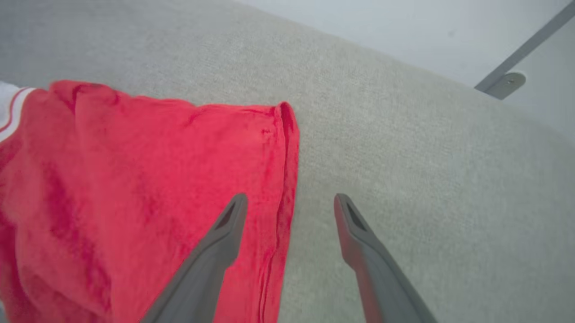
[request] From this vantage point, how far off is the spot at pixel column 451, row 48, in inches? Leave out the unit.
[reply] 14.5
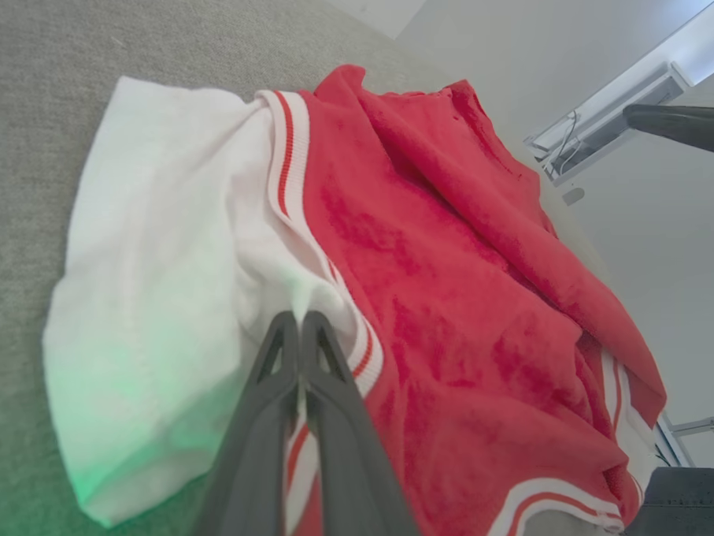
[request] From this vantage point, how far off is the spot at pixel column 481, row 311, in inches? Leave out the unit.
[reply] 7.8
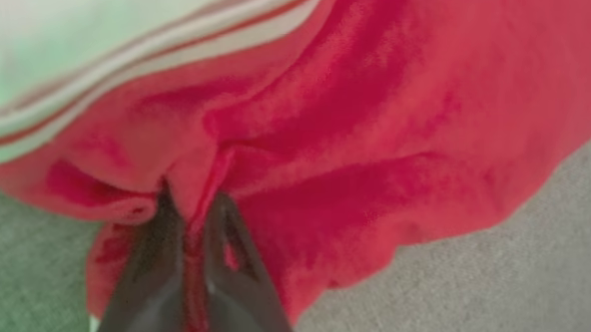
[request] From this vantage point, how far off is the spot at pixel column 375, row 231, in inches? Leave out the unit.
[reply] 4.8
